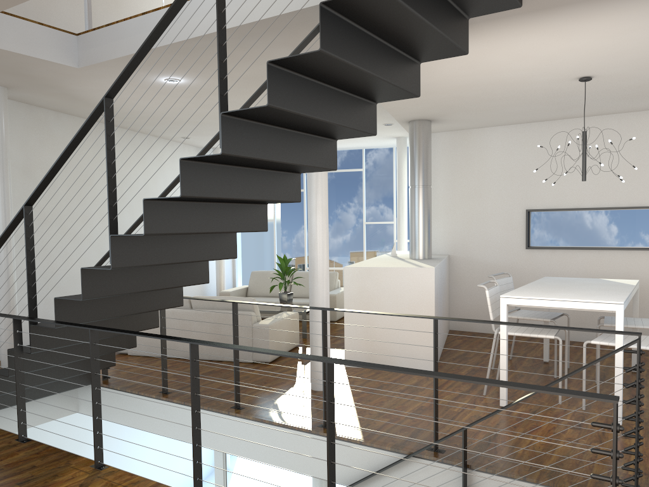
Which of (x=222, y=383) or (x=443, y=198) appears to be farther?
(x=443, y=198)

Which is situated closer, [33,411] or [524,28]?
[524,28]

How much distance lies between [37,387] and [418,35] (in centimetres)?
343

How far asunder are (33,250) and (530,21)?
293 cm

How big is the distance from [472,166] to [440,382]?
9.04 ft

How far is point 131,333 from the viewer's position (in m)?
2.61

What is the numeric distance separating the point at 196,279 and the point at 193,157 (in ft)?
4.26

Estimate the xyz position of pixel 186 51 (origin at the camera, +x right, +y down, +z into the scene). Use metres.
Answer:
(-0.96, -1.43, 3.88)

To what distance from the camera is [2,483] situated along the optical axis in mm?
2654

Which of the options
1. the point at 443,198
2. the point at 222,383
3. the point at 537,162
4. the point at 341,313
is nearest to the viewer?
the point at 222,383

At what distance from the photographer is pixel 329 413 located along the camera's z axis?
2.04 metres

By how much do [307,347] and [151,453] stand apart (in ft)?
10.6

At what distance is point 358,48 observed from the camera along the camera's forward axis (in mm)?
2264

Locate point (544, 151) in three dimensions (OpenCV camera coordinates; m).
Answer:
(2.22, -1.07, 5.65)

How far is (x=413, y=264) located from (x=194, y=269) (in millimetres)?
2029

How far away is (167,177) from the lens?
778 cm

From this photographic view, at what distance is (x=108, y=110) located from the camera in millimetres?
2713

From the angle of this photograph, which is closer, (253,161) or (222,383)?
(253,161)

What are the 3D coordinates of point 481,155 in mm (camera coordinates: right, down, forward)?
(1674, -1094, 5995)

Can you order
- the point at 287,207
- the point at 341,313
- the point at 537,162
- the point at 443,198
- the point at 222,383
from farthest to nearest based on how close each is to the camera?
1. the point at 287,207
2. the point at 341,313
3. the point at 443,198
4. the point at 537,162
5. the point at 222,383

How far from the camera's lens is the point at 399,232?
793 cm

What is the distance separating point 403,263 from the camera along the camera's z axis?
4986 millimetres

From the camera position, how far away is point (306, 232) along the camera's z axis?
9423 mm
